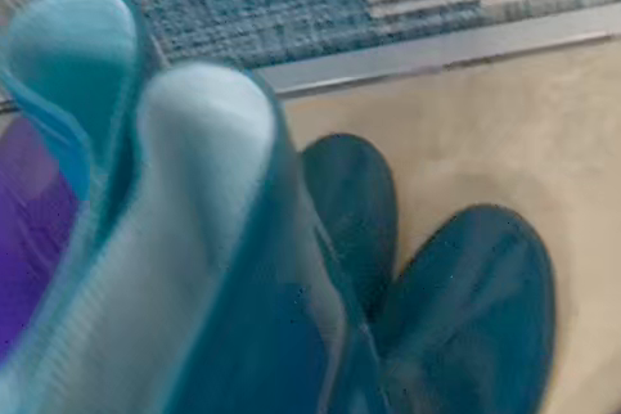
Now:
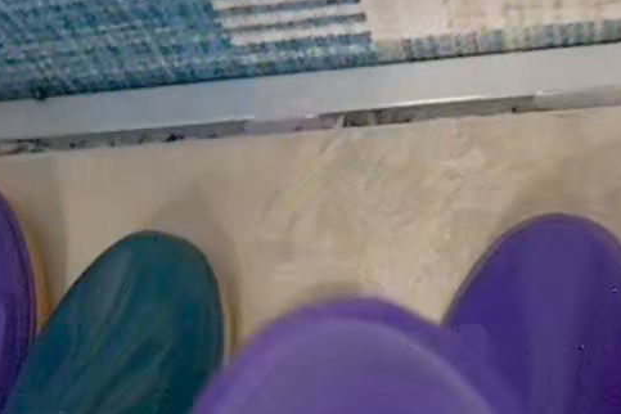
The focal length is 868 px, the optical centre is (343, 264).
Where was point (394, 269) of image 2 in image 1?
[519, 157]
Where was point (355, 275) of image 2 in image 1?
[488, 165]
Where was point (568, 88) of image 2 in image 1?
out of view
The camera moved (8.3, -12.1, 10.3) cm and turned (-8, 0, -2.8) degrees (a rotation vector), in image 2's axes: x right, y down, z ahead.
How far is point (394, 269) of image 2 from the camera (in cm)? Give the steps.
Match in image 1: (519, 157)
Lens distortion: small, but non-square pixels can throw off triangulation
Depth ~ 37.4 cm
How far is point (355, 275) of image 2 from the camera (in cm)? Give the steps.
Match in image 1: (488, 165)
Lens distortion: small, but non-square pixels can throw off triangulation
Depth ~ 37.7 cm
